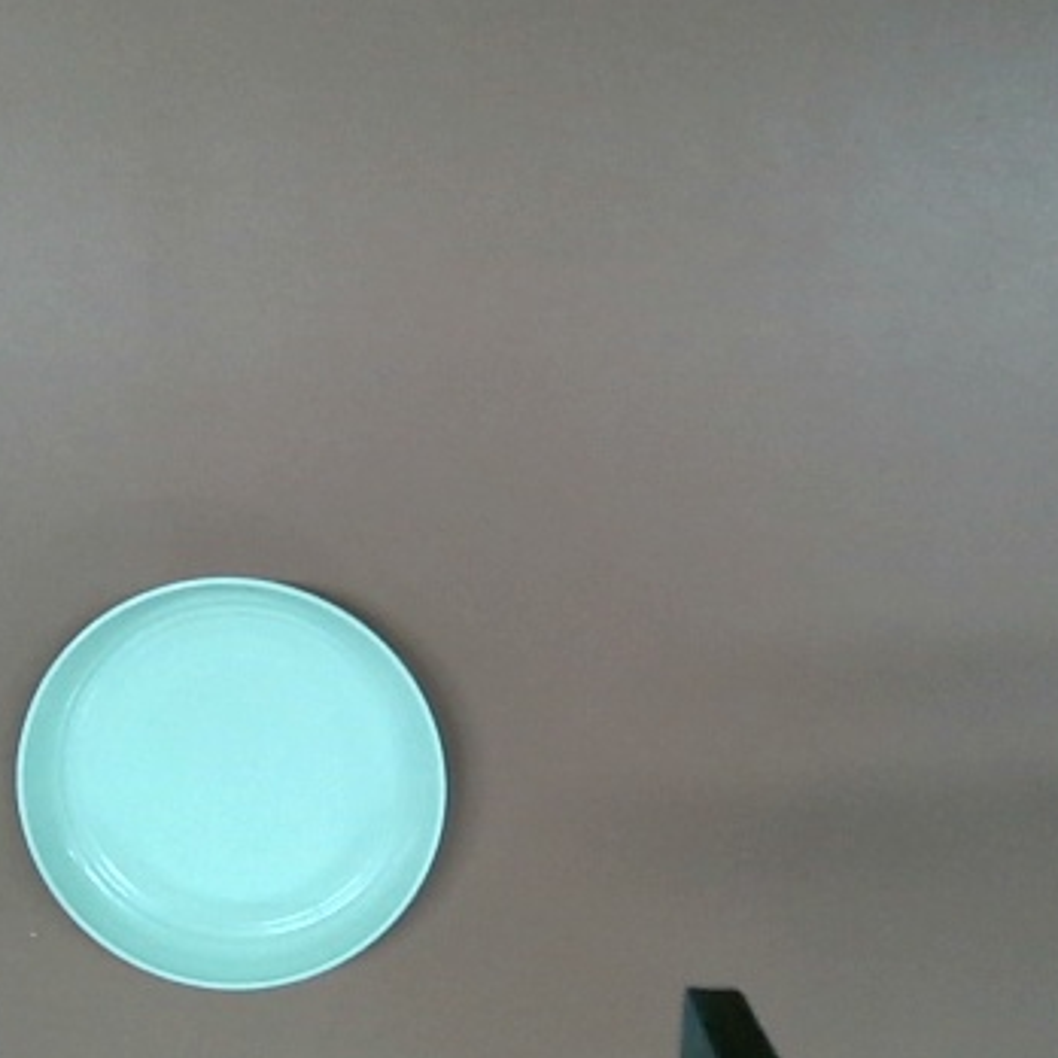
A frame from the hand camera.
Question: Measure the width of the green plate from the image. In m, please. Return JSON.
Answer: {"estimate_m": 0.201}

